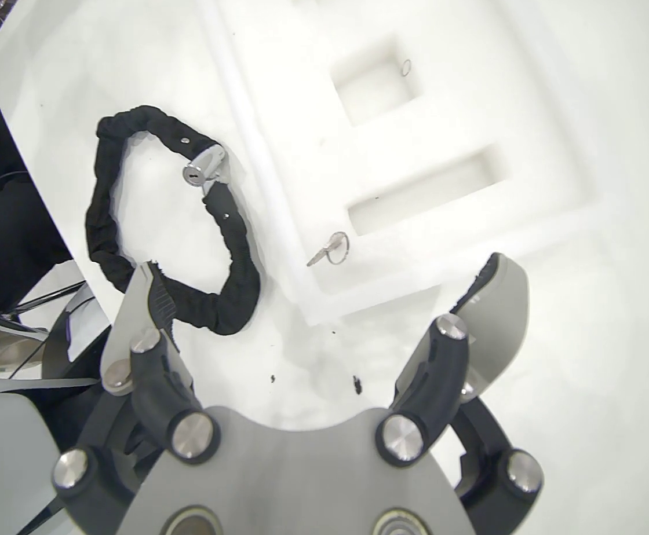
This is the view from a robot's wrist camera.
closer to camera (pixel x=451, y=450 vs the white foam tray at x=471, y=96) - the white foam tray at x=471, y=96
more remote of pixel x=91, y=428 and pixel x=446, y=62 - pixel x=446, y=62
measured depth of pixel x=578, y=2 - 142 mm
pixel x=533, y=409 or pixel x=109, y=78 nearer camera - pixel x=533, y=409
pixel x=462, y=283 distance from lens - 206 mm
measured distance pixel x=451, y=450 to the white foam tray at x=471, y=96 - 253 mm
